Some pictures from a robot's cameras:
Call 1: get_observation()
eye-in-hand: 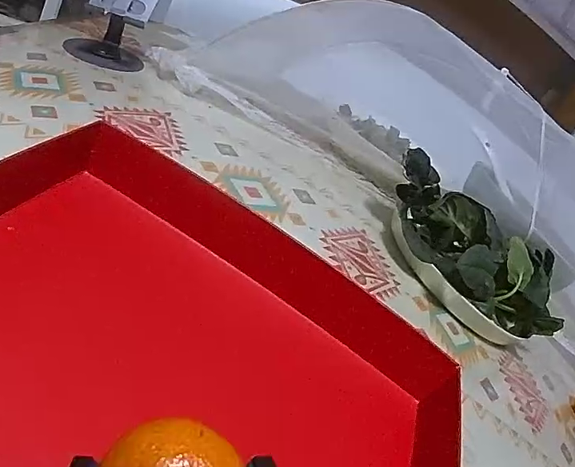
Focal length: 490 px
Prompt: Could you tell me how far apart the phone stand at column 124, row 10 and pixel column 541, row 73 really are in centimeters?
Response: 147.1 cm

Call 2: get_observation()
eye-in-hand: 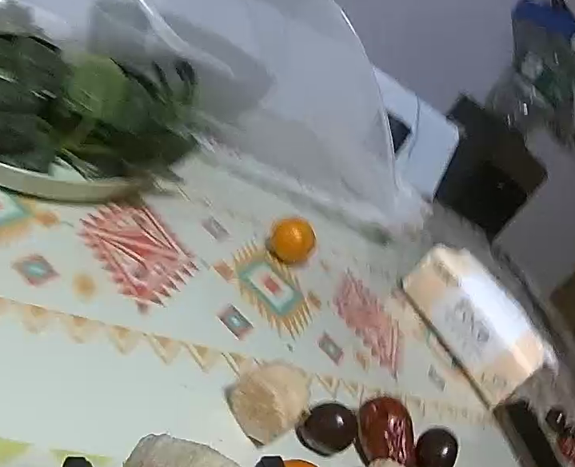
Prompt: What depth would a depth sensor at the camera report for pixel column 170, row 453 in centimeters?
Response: 10.4 cm

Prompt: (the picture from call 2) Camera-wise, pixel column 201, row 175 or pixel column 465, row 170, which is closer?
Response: pixel column 201, row 175

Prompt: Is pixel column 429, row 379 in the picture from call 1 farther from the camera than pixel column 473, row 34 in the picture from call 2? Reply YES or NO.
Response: NO

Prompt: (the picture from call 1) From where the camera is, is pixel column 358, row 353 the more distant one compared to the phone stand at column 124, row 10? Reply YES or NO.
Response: NO

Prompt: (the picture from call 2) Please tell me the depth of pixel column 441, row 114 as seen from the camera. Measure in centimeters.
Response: 174.7 cm

